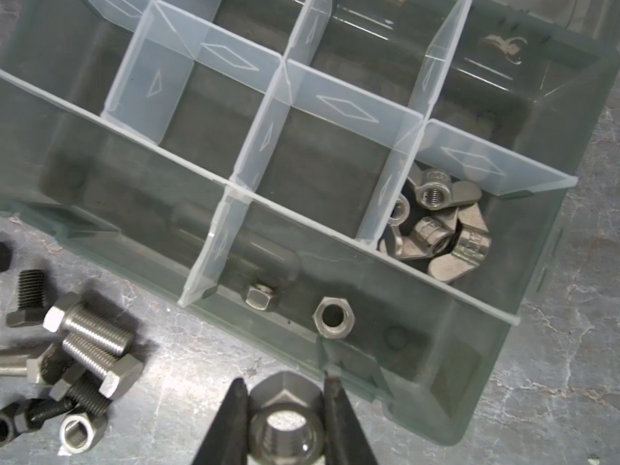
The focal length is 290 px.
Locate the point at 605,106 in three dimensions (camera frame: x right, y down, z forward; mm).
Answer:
(185, -74, 205)

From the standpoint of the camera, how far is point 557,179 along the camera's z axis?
0.15 meters

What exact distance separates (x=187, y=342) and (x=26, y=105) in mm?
169

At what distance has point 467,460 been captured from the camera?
197mm

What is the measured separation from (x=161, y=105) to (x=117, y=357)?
0.15 metres

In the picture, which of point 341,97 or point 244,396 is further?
point 341,97

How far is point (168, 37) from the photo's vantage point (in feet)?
0.52

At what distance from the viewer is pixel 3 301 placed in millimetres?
190

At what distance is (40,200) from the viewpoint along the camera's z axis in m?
0.19

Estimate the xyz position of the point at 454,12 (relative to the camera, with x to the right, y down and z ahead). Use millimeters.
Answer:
(73, -105, 158)

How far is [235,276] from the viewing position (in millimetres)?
193

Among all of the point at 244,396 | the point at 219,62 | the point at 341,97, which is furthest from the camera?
the point at 219,62

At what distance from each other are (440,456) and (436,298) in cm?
9.3

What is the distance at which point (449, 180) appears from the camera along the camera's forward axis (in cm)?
18.1

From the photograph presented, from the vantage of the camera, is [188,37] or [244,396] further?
[188,37]

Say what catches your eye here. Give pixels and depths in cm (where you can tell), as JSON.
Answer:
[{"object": "silver nut", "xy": [286, 423]}, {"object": "box", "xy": [452, 374], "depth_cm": 17.1}]

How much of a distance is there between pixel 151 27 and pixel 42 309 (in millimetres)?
176

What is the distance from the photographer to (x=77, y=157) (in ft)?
0.63
